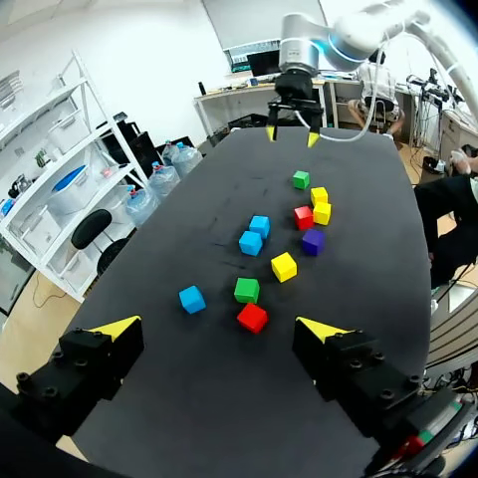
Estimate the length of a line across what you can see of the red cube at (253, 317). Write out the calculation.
Real size ≈ 3.7 cm
Edge pixels: (242, 310), (264, 325)
Size in the image = sqrt((264 - 242)^2 + (325 - 310)^2) = 27 px
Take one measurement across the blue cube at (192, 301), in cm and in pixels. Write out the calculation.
Real size ≈ 4.1 cm
Edge pixels: (186, 288), (197, 311)
Size in the image = sqrt((197 - 186)^2 + (311 - 288)^2) = 25 px
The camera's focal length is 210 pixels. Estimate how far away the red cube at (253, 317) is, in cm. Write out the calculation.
Distance = focal length * real size / size in the image = 210 * 3.7 / 27 = 28.8 cm
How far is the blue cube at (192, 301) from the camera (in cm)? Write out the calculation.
Distance = focal length * real size / size in the image = 210 * 4.1 / 25 = 34.4 cm
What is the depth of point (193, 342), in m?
0.303
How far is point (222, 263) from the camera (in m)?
0.390
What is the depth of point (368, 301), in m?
0.248
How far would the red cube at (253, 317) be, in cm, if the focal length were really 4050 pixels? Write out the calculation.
Distance = focal length * real size / size in the image = 4050 * 3.7 / 27 = 555.0 cm
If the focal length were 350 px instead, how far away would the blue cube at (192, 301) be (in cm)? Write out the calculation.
Distance = focal length * real size / size in the image = 350 * 4.1 / 25 = 57.4 cm
